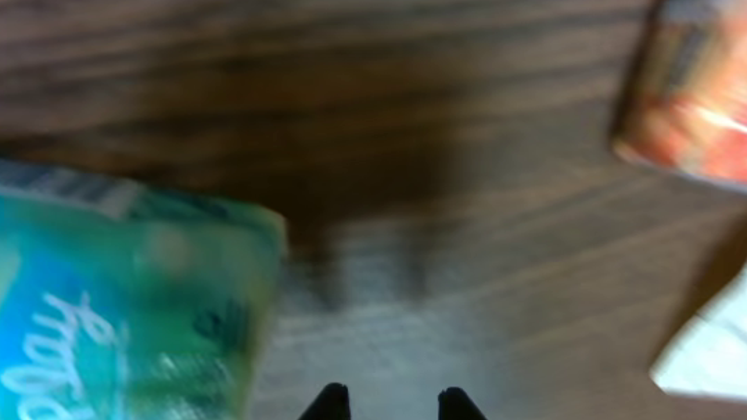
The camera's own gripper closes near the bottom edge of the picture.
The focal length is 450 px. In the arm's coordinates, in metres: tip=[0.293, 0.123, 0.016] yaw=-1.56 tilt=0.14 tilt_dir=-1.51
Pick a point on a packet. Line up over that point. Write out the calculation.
Packet: at (118, 270)
Where the gripper would land: (385, 339)
Offset right in the picture: about -0.047 m
Offset up in the picture: about 0.037 m
Picture right, in the arm's axes = (cos(yaw), sin(yaw)) = (cos(-1.56), sin(-1.56)) = (0.011, -1.000)
Picture up, in the arm's axes = (-sin(yaw), cos(yaw)) = (1.000, 0.011)
Move = offset right * picture right + offset up * picture up = -0.047 * (0.011, -1.000) + 0.037 * (1.000, 0.011) = (0.036, 0.047) m
New position = tip + move = (0.293, 0.123) + (0.036, 0.047) = (0.329, 0.170) m
Distance to move = sqrt(0.036^2 + 0.047^2) = 0.059 m
Already lined up (within 0.02 m)? 0.059 >= 0.02, so no
